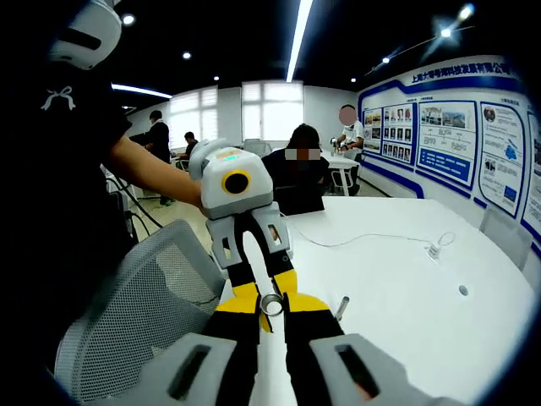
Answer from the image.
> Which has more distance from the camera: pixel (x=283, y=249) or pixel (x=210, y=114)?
pixel (x=210, y=114)
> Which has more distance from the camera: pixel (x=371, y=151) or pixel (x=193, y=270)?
pixel (x=371, y=151)
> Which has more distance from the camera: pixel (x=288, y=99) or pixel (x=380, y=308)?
pixel (x=288, y=99)
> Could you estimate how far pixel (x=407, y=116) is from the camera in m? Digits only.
2.04
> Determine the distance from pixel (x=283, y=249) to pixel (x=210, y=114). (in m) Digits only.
4.98
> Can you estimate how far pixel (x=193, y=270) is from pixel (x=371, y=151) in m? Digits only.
4.33
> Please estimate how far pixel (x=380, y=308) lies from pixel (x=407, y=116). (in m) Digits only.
3.23
